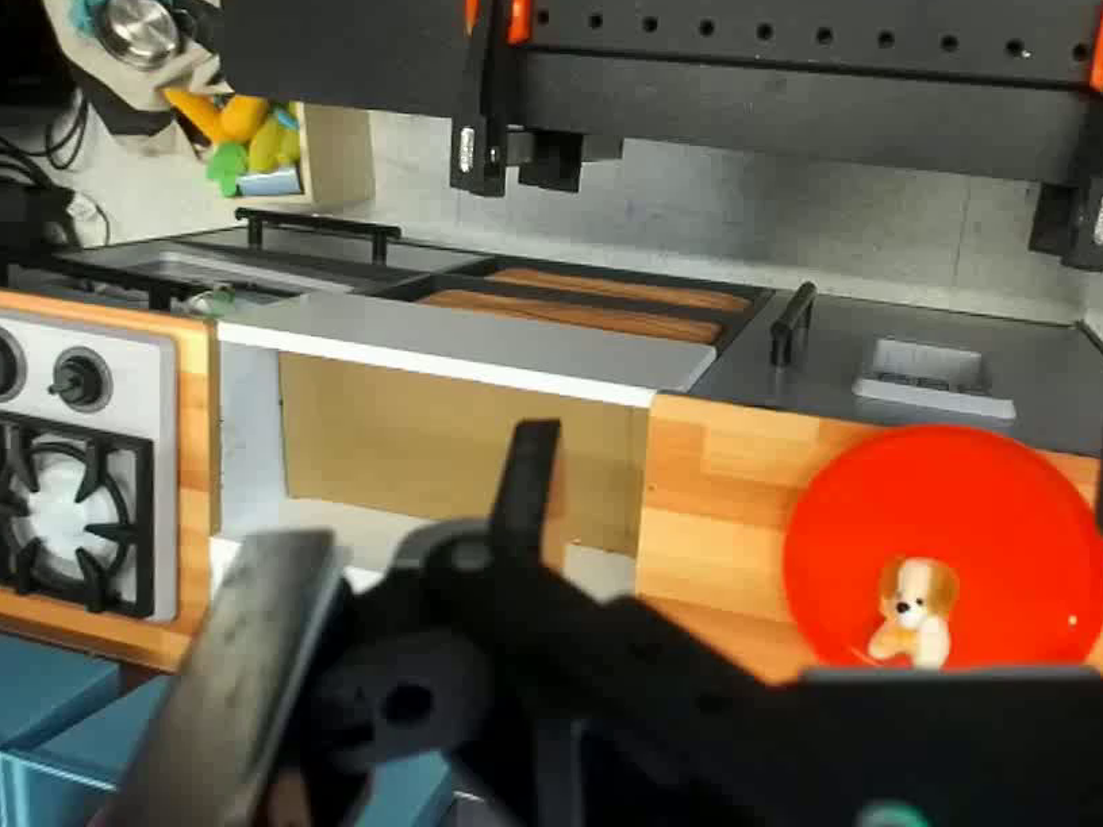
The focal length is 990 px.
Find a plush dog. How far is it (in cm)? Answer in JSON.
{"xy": [917, 581], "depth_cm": 58.4}
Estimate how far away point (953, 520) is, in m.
0.59
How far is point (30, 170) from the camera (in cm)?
166.7
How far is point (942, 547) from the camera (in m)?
0.60
